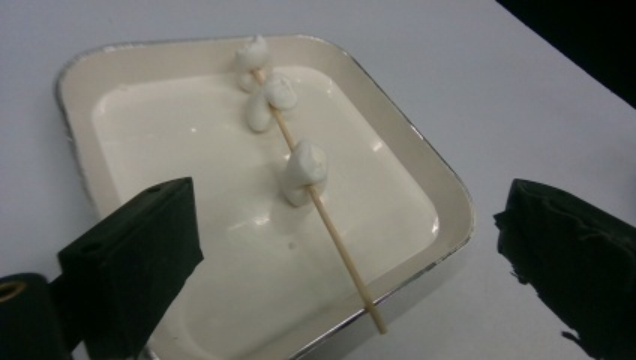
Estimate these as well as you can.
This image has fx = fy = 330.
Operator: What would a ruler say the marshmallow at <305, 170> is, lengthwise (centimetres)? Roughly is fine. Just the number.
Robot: 3
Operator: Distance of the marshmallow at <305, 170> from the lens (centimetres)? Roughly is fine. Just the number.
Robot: 13
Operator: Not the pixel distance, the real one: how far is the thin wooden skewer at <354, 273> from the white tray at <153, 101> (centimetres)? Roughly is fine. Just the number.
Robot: 12
